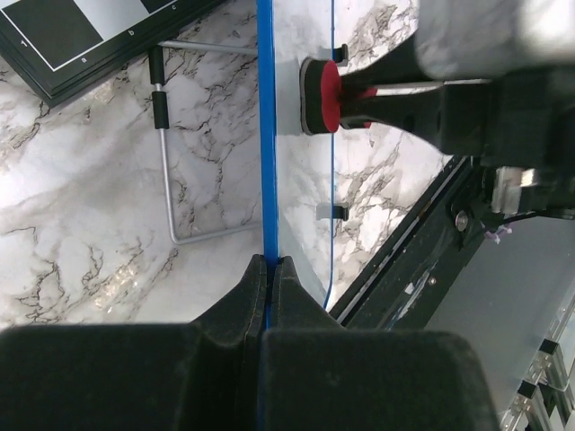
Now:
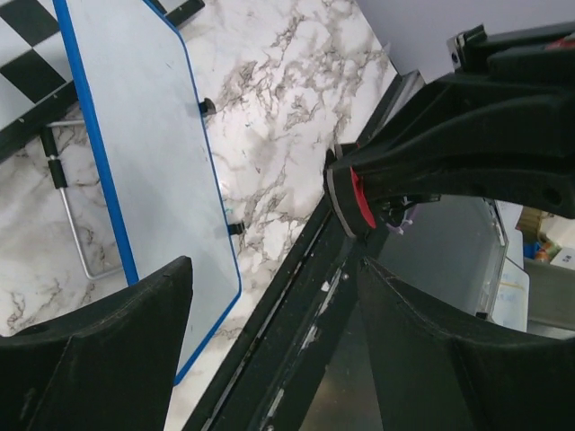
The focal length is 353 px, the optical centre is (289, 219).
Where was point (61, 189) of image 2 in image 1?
[161, 130]
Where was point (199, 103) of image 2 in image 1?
[333, 49]
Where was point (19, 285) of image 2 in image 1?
[99, 239]
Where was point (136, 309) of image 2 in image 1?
on the gripper
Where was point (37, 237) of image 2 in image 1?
[125, 184]
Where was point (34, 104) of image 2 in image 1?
[148, 14]
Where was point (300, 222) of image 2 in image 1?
[401, 212]
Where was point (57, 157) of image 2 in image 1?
[162, 88]
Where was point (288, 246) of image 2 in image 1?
[384, 238]
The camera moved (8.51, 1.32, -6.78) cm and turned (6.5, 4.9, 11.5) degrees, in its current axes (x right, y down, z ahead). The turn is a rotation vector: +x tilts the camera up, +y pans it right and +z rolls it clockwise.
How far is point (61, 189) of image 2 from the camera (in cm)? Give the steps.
Match in image 1: (161, 130)
Lens distortion: small
Without the rotation = (161, 130) rotated by (-6.5, -4.9, -11.5) degrees = (117, 199)
Shift in x = 117 − 61 = 56 px
Pixels from centre = 117 − 289 = -172 px
Depth = (focal length × move right − pixels from centre × move ahead) ÷ shift = (353 × 8.51 − (-172) × (-6.78)) ÷ 56 = (3004.03 − 1166.16) ÷ 56 = 1837.87 ÷ 56 = 32.8 cm
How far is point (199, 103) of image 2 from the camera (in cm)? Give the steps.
Match in image 1: (333, 49)
Lens distortion: small
Without the rotation = (333, 49) rotated by (-6.5, -4.9, -11.5) degrees = (272, 94)
Shift in x = 272 − 199 = 73 px
Pixels from centre = 272 − 289 = -17 px
Depth = (focal length × move right − pixels from centre × move ahead) ÷ shift = (353 × 8.51 − (-17) × (-6.78)) ÷ 73 = (3004.03 − 115.26) ÷ 73 = 2888.77 ÷ 73 = 39.6 cm
